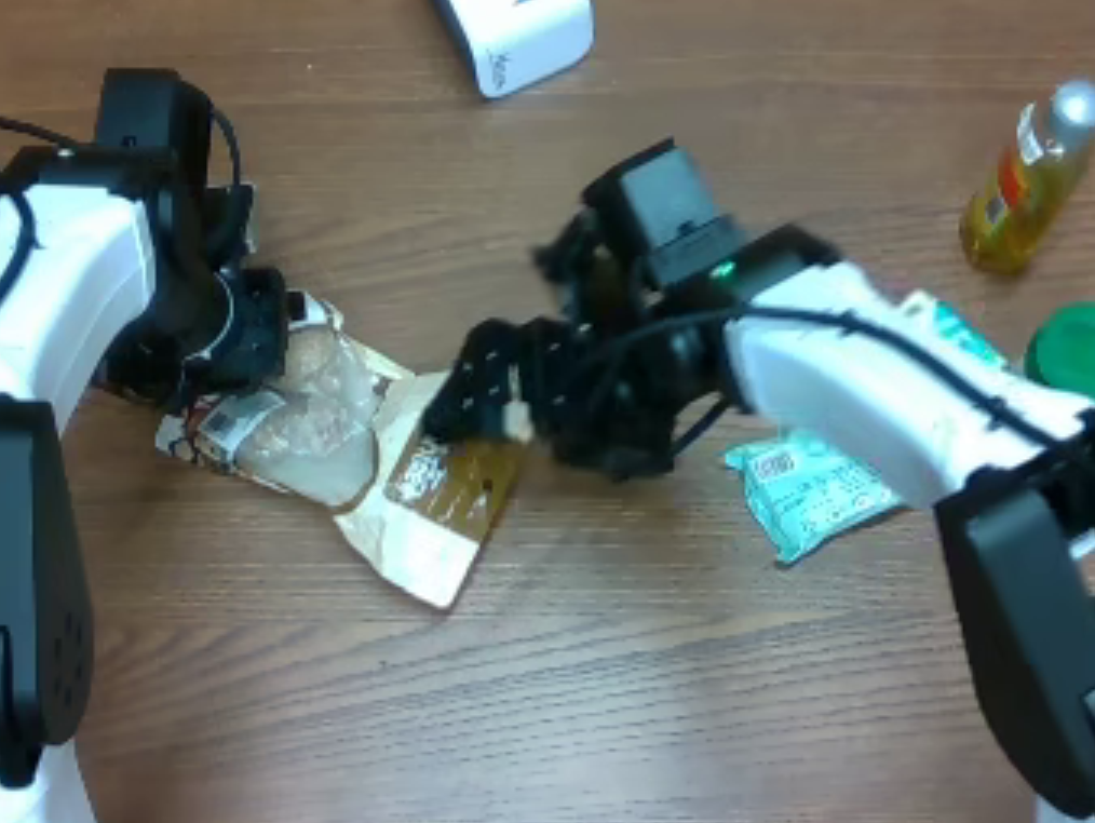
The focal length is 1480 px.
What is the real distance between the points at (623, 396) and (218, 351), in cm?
22.9
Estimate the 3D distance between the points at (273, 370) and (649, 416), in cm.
21.3
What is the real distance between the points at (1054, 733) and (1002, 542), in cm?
7.3
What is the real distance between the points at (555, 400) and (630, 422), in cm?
4.3
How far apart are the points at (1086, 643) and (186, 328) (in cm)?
48.9
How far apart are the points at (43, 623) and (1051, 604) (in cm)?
33.6
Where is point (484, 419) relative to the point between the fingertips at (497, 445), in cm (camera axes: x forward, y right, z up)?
-10.1, -0.6, 1.6
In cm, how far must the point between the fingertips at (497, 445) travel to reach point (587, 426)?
10.4
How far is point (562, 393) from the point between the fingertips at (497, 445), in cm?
10.5
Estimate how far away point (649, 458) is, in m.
0.852
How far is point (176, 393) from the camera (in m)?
0.854
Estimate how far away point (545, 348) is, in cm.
81.2
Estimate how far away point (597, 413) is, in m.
0.808
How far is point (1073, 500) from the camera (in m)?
0.523
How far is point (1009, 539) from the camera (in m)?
0.483
